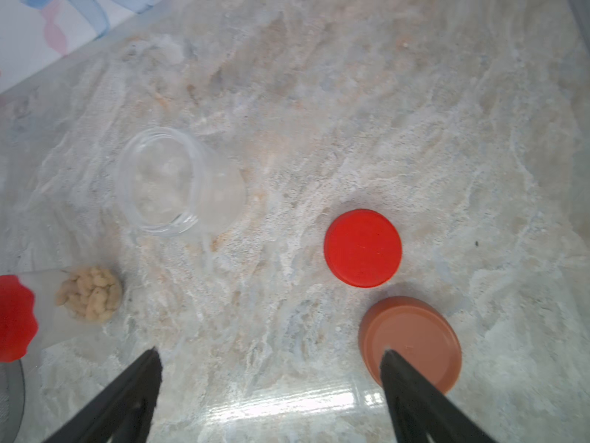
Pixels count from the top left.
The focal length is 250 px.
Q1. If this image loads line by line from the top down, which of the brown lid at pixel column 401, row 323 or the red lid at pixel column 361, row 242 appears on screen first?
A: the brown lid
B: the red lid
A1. B

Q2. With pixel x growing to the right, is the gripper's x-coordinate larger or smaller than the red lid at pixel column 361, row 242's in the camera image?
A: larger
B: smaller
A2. B

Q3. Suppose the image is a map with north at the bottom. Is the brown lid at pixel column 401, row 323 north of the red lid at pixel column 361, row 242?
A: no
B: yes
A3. B

